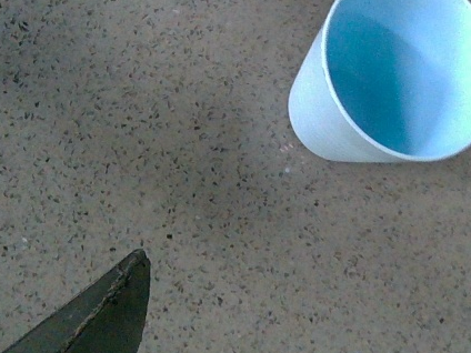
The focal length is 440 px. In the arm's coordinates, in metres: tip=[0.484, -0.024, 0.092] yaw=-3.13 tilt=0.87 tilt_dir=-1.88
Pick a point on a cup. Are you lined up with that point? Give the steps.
Cup: pixel (322, 117)
Spot straight below the gripper: (214, 273)
Gap right in the picture ≈ 0.025 m
Gap up in the picture ≈ 0.060 m
Picture right, in the arm's axes = (cos(yaw), sin(yaw)) = (cos(-3.13), sin(-3.13)) = (-1.000, -0.012)
Picture up, in the arm's axes = (-sin(yaw), cos(yaw)) = (0.012, -1.000)
Move = gap right × picture right + gap up × picture up = 0.025 × (-1.000, -0.012) + 0.060 × (0.012, -1.000) = (-0.024, -0.060) m
Target = tip + move = (0.484, -0.024) + (-0.024, -0.060) = (0.460, -0.084) m
Length of the move = √((-0.024)² + (-0.060)²) = 0.065 m
Lined up (within 0.02 m)? 0.065 ≥ 0.02, so no
